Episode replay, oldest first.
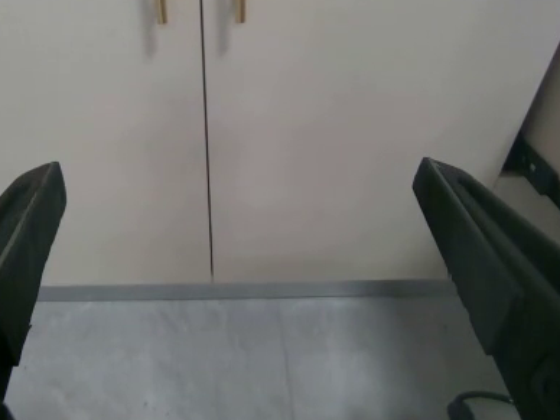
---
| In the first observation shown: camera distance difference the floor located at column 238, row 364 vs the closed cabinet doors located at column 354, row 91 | 237 millimeters |
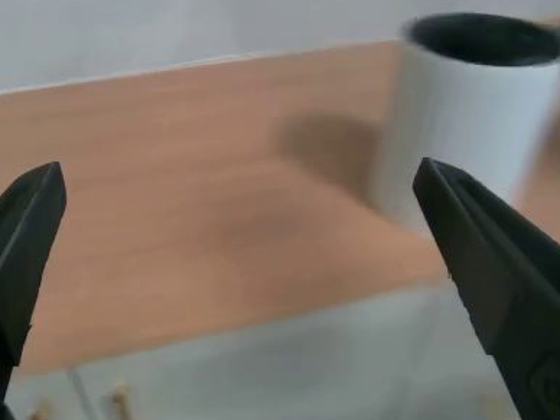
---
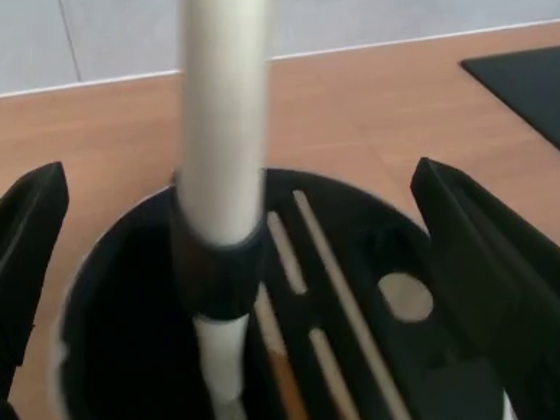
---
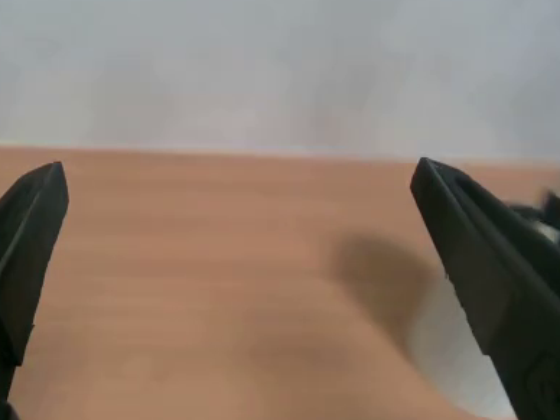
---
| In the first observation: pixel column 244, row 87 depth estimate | 565 millimeters |
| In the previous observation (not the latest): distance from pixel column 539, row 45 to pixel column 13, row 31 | 713 millimeters |
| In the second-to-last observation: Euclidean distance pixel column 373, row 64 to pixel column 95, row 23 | 383 millimeters |
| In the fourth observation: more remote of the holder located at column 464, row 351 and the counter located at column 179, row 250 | the counter |
